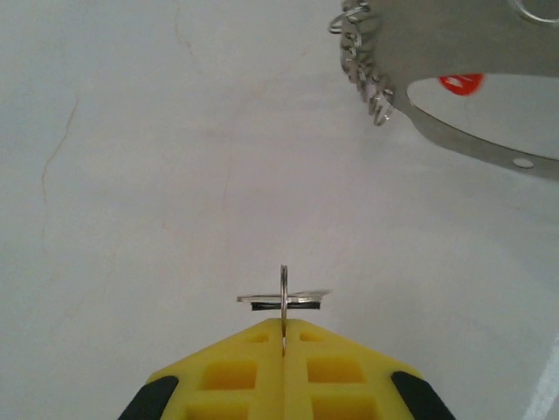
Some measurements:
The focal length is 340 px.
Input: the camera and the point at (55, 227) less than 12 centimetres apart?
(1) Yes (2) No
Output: 2
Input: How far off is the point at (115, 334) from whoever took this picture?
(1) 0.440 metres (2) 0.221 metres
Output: 2
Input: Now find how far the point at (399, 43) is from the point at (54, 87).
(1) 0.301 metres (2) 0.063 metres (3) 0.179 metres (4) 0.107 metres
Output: 1
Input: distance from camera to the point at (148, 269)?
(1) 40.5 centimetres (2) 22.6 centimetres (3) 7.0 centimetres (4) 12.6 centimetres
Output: 2
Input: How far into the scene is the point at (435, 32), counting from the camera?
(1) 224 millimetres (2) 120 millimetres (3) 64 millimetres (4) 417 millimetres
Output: 2
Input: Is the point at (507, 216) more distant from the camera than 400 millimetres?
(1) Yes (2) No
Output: 2
